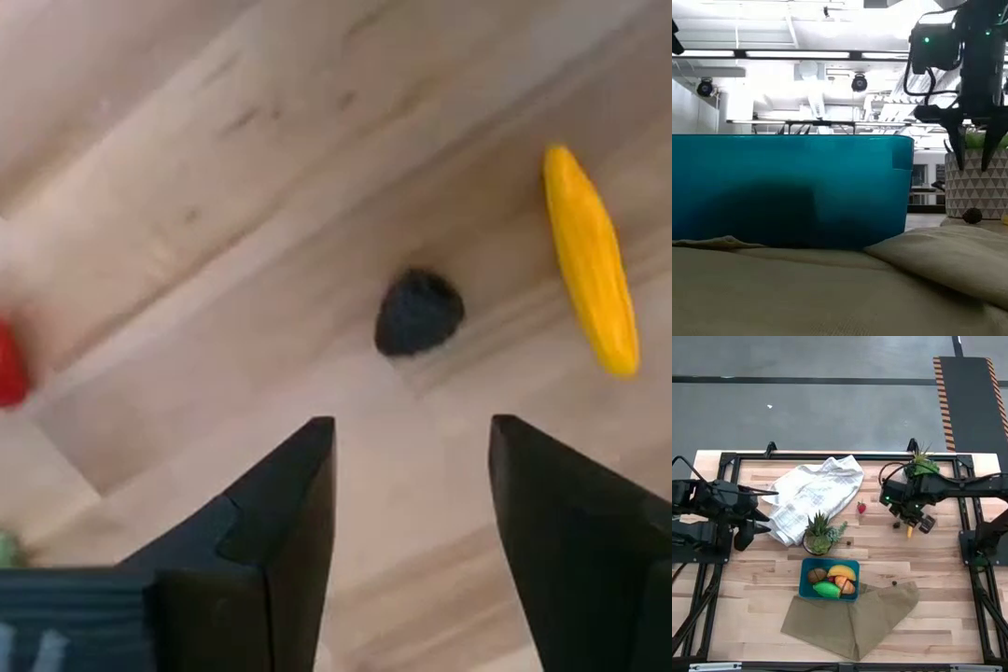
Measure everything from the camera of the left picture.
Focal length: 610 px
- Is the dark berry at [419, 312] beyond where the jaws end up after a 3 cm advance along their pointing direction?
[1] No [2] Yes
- 2
